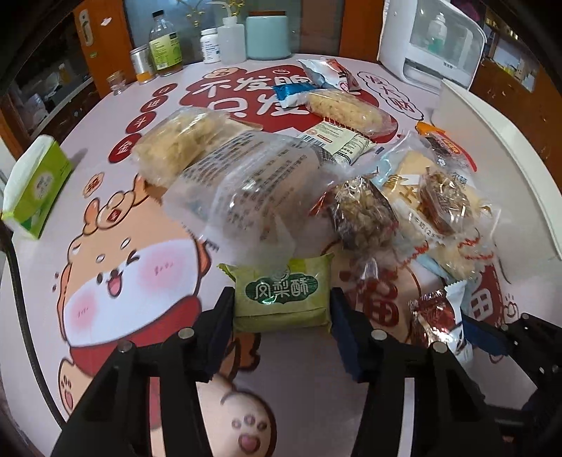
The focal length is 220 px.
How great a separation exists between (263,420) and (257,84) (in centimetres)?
41.9

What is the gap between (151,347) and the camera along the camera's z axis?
0.070 metres

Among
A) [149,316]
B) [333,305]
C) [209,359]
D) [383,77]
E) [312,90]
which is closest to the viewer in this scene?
[209,359]

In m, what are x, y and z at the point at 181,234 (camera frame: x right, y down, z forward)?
(-0.077, -0.003, 0.157)

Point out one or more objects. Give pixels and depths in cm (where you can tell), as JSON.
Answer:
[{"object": "green tissue pack", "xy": [34, 186]}, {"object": "white appliance", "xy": [431, 42]}, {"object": "green pineapple-cake packet", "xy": [281, 295], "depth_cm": 10.8}, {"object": "cartoon cloth", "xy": [140, 274], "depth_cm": 14.0}]

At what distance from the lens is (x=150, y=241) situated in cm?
15.4

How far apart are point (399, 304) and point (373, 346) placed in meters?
0.078

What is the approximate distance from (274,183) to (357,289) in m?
0.088

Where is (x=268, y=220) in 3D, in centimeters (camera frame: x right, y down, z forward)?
(-0.6, -0.9, 11.5)

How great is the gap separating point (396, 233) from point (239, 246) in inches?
3.97

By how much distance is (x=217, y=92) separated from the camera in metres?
0.283

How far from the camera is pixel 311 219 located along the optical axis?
16.3cm

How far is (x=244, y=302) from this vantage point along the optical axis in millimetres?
107

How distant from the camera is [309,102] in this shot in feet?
0.750

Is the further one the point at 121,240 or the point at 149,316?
the point at 121,240

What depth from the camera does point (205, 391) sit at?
0.104 m

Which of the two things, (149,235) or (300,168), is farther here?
(149,235)

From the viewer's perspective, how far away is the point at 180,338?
7.2 centimetres
